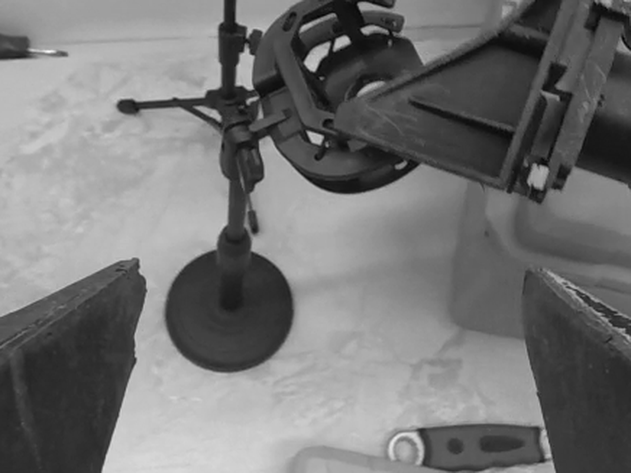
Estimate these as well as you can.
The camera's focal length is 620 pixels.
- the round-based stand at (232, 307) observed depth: 0.53 m
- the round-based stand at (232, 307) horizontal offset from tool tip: Left by 0.11 m
